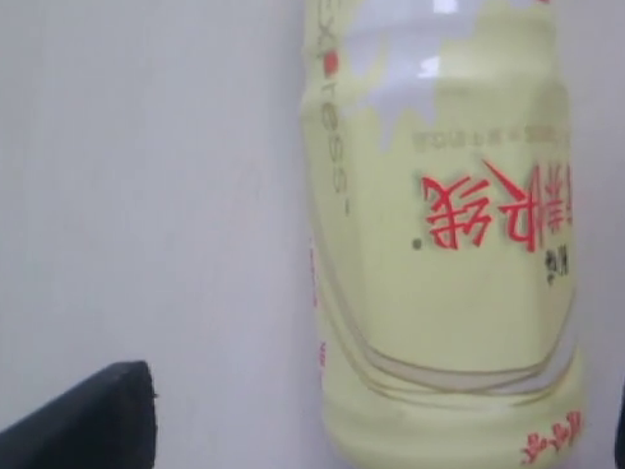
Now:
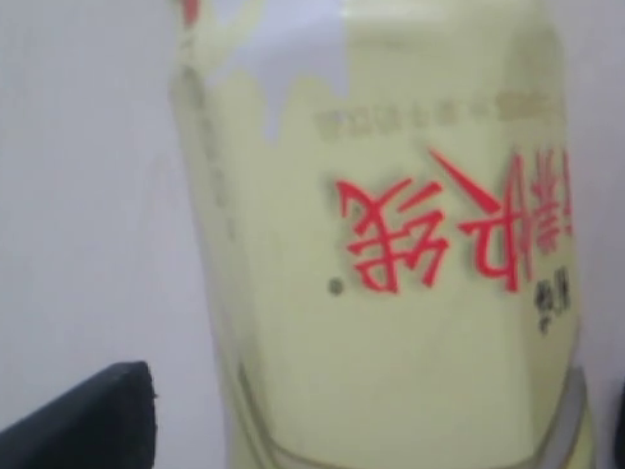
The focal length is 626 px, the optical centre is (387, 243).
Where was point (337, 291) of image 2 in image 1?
[418, 246]
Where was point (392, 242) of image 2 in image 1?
[455, 217]
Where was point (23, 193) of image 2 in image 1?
[134, 186]
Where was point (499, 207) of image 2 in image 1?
[524, 197]
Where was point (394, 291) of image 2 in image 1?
[455, 248]
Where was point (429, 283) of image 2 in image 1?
[477, 243]
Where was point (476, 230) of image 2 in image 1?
[509, 210]
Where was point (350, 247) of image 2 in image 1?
[427, 219]
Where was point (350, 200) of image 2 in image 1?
[430, 189]
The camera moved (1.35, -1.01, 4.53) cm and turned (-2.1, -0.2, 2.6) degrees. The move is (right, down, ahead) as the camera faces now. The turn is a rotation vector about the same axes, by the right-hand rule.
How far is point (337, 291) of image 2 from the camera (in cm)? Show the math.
Same point in image 1: (418, 246)
Lens distortion: small
Corrected for the turn = (418, 246) rotated by (2.1, 0.2, -2.6) degrees = (420, 222)
Parallax in x = 420 - 337 = 83 px
Pixels from centre = 420 - 387 = 33 px
Depth = (focal length * move right - pixels from centre * move ahead) / parallax = (626 * 1.35 - 33 * 4.53) / 83 = (845.1 - 149.49) / 83 = 695.61 / 83 = 8.4 cm
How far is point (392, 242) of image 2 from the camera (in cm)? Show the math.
Same point in image 1: (455, 217)
Lens distortion: small
Corrected for the turn = (455, 217) rotated by (2.1, 0.2, -2.6) degrees = (456, 191)
Parallax in x = 456 - 392 = 64 px
Pixels from centre = 456 - 387 = 69 px
Depth = (focal length * move right - pixels from centre * move ahead) / parallax = (626 * 1.35 - 69 * 4.53) / 64 = (845.1 - 312.57) / 64 = 532.53 / 64 = 8.3 cm
